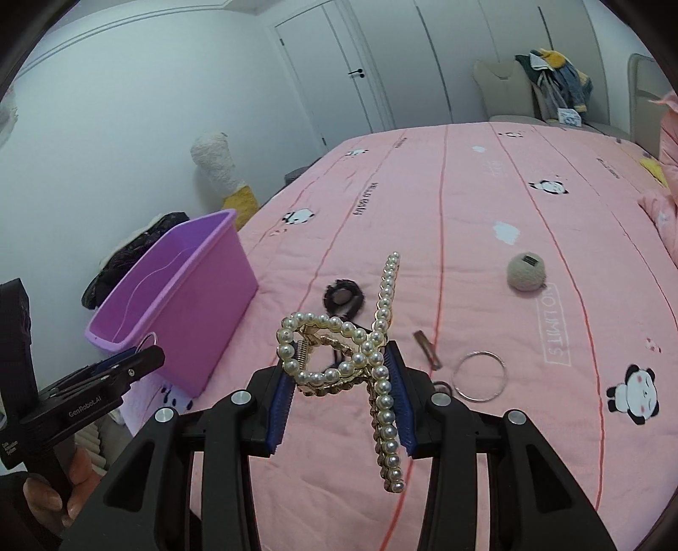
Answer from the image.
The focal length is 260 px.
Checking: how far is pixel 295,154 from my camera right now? It's 266.7 centimeters away.
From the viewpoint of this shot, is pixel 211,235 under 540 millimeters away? Yes.
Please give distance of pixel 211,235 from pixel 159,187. Just about 159.5 centimeters.
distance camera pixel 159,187 Close to 141.2 centimeters.
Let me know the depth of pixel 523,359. Looks like 27.1 centimeters.
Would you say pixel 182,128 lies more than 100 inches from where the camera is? No.
